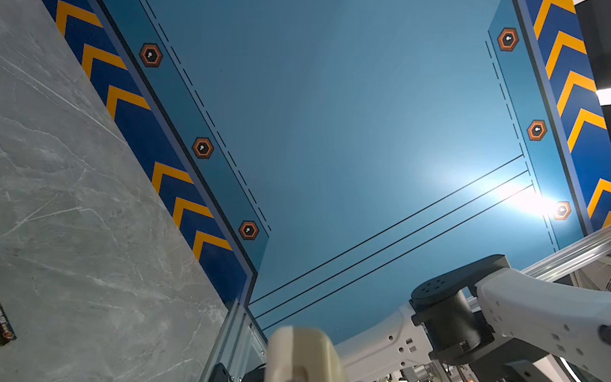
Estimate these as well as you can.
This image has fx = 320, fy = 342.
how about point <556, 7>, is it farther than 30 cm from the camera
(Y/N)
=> Y.
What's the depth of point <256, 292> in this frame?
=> Around 77.7 cm.
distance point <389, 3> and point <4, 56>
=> Around 64.1 cm.
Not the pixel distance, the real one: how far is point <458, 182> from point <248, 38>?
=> Around 54.4 cm.
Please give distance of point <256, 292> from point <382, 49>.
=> Around 58.4 cm.
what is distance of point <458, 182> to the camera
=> Around 73.9 cm.
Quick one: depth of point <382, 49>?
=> Around 69.5 cm.
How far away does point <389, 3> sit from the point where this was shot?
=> Around 68.2 cm.
